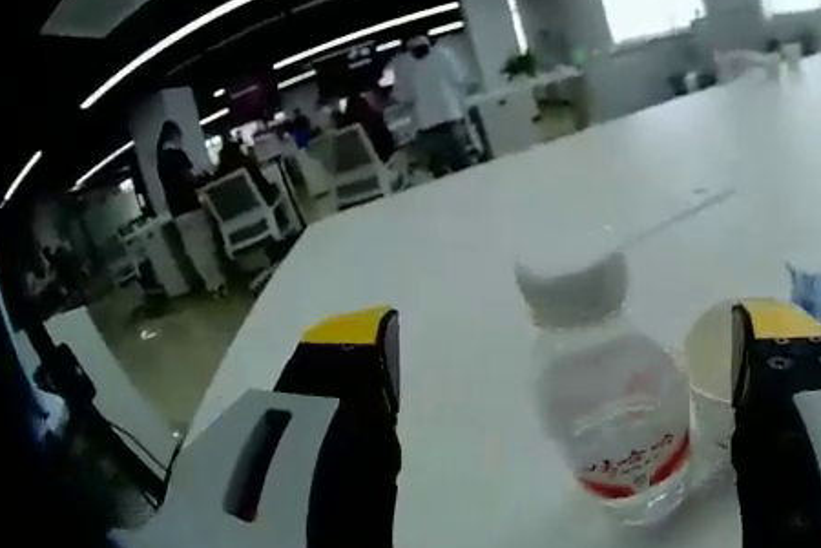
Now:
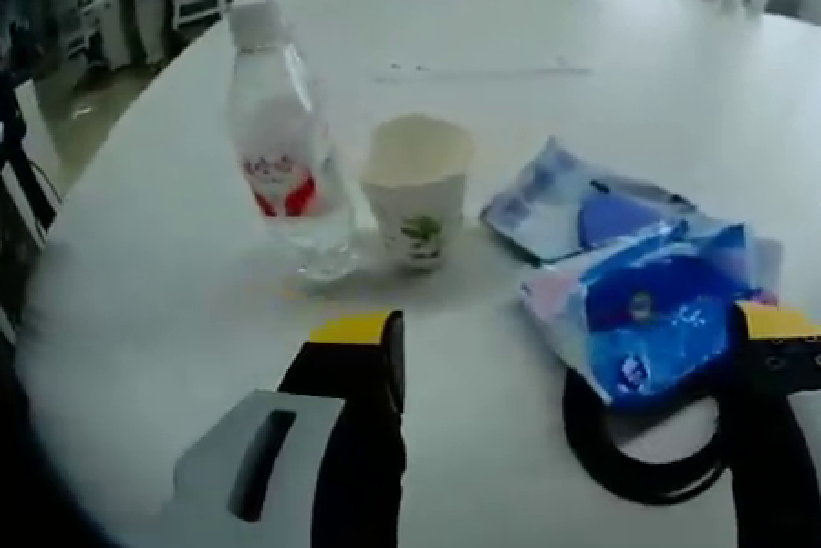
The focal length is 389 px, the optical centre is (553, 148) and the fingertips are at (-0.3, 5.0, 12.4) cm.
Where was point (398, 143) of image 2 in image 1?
[705, 341]
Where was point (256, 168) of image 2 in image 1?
[620, 463]
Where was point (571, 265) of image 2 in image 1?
out of view
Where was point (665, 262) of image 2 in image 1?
out of view
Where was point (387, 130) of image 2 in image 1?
[694, 333]
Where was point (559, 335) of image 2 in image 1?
out of view
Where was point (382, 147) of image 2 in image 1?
[693, 351]
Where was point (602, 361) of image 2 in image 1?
out of view
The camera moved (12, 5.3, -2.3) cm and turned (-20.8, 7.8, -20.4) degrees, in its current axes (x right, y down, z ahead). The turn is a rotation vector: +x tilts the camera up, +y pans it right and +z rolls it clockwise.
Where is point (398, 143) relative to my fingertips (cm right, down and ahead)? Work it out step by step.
In image 1: (705, 341)
Lens distortion: too large to triangulate
Estimated depth ≈ 23.1 cm
Right of the camera ≈ -9.8 cm
Down from the camera ≈ -0.3 cm
From the fingertips = (right, down, depth) − fingertips = (-9.8, -0.3, 23.1) − (-0.3, 5.0, 12.4) = (-9.5, -5.3, 10.7) cm
Between the fingers? no
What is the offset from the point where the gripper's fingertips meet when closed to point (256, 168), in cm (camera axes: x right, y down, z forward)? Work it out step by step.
In image 1: (620, 463)
Lens distortion: too large to triangulate
Estimated depth ≈ 14.8 cm
Right of the camera ≈ -14.5 cm
Down from the camera ≈ 1.0 cm
From the fingertips = (right, down, depth) − fingertips = (-14.5, 1.0, 14.8) − (-0.3, 5.0, 12.4) = (-14.2, -4.0, 2.4) cm
Between the fingers? no
